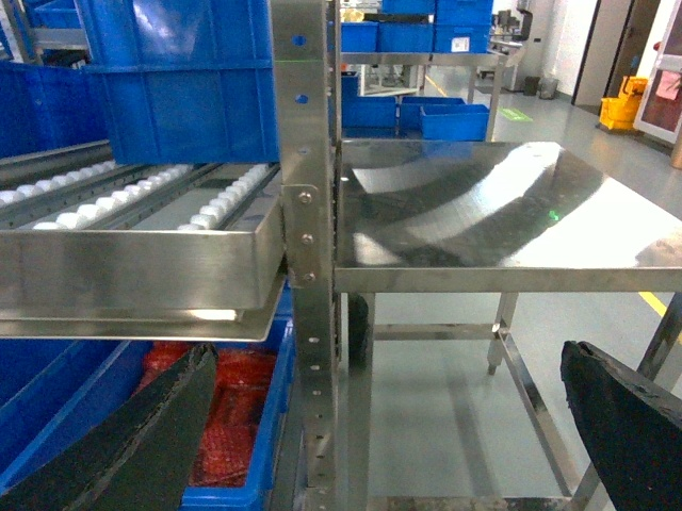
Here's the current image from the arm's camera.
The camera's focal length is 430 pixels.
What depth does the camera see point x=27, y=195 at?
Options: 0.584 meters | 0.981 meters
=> 0.584 meters
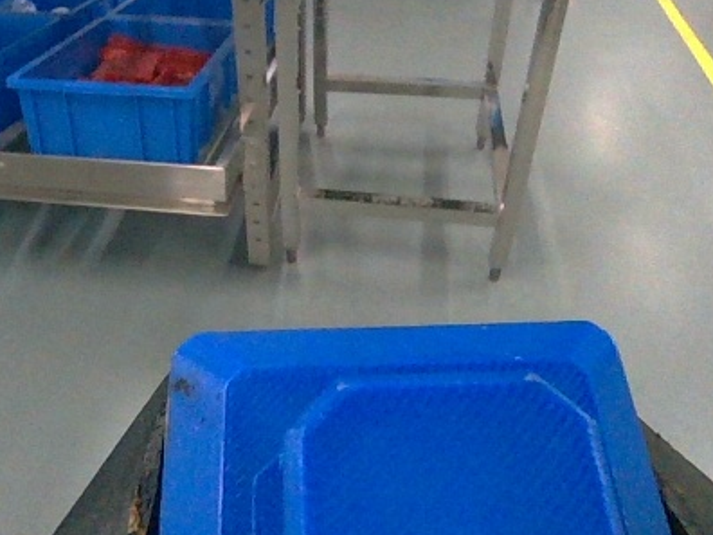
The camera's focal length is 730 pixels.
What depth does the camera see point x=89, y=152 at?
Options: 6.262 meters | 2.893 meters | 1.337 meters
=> 1.337 meters
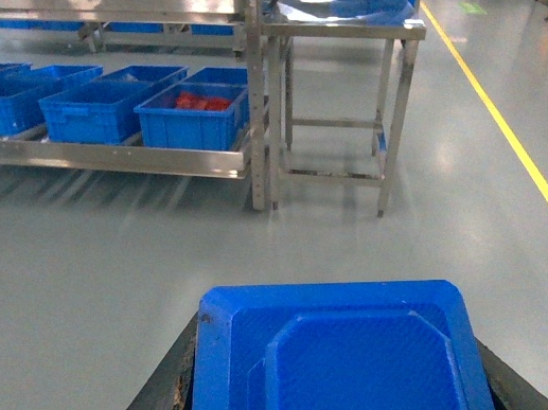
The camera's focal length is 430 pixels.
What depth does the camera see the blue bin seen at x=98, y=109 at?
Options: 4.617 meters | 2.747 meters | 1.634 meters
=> 1.634 meters
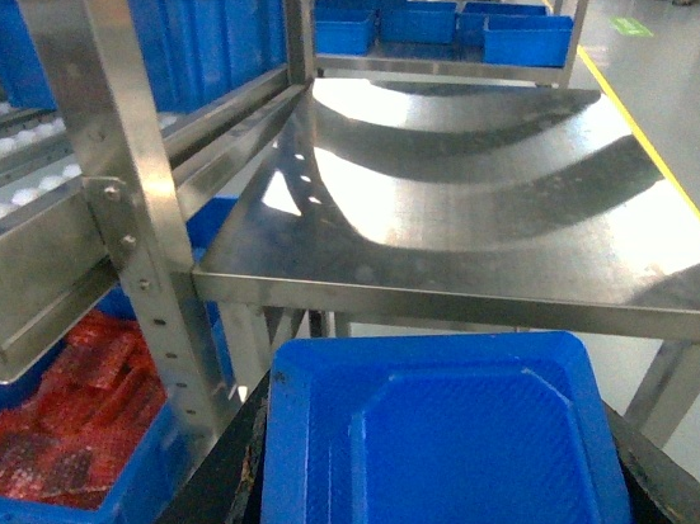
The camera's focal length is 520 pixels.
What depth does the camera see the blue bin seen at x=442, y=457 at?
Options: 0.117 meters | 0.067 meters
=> 0.067 meters
